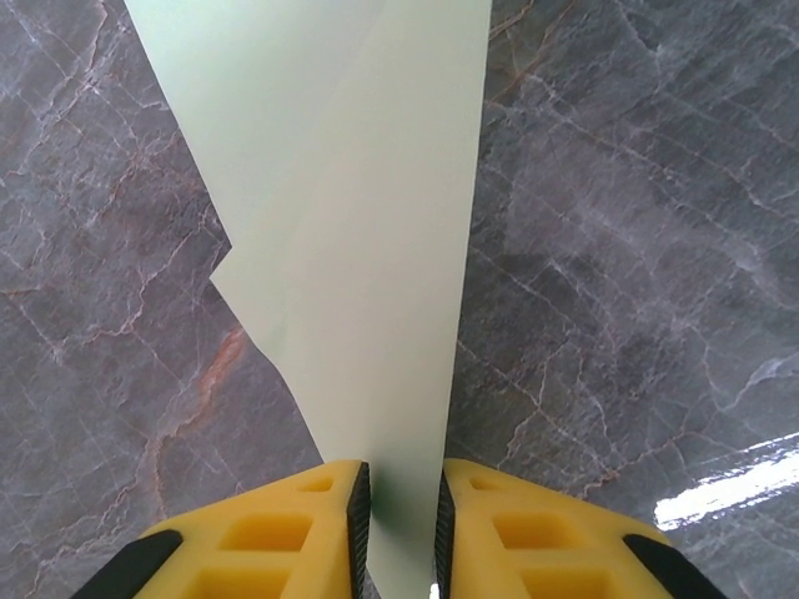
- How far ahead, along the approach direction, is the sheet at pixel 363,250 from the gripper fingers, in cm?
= 4.0
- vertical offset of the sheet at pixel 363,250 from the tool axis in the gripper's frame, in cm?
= 3.2 up
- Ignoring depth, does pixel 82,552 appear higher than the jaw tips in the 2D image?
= no
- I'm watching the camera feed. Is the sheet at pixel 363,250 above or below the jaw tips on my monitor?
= above
